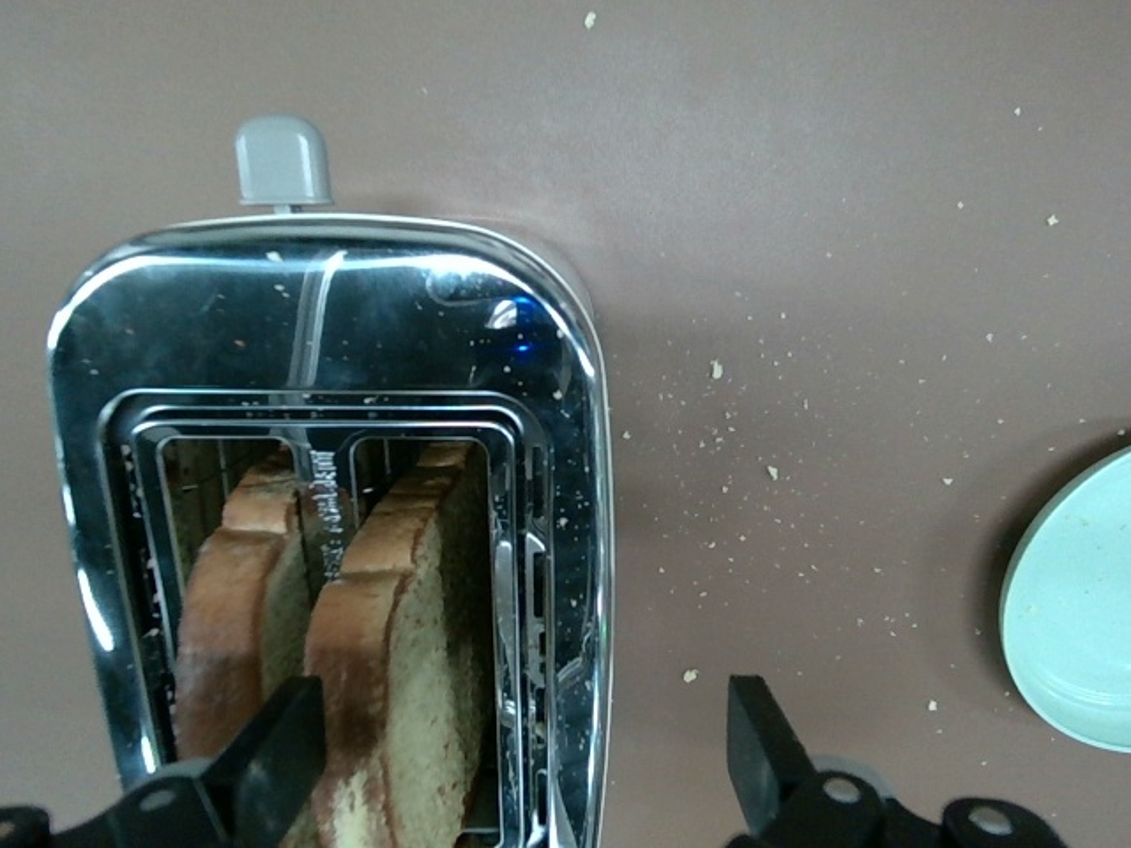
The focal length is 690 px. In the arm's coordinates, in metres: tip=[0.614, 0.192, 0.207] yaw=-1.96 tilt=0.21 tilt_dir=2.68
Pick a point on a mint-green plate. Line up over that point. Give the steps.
Mint-green plate: pixel (1066, 596)
Going straight down, the gripper lands at: (536, 620)
Gap right in the picture ≈ 0.289 m
Gap up in the picture ≈ -0.101 m (measured in the arm's xy plane; from this camera angle, the point appears above the landing spot)
Picture right, in the arm's axes = (cos(yaw), sin(yaw)) = (cos(-1.96), sin(-1.96)) = (-0.379, -0.925)
Picture up, in the arm's axes = (-sin(yaw), cos(yaw)) = (0.925, -0.379)
Move = gap right * picture right + gap up * picture up = 0.289 * (-0.379, -0.925) + (-0.101) * (0.925, -0.379) = (-0.203, -0.229) m
New position = tip + move = (0.614, 0.192) + (-0.203, -0.229) = (0.411, -0.037) m
Distance to move = sqrt((-0.203)^2 + (-0.229)^2) = 0.306 m
Lined up already (within 0.02 m)? 0.306 >= 0.02, so no
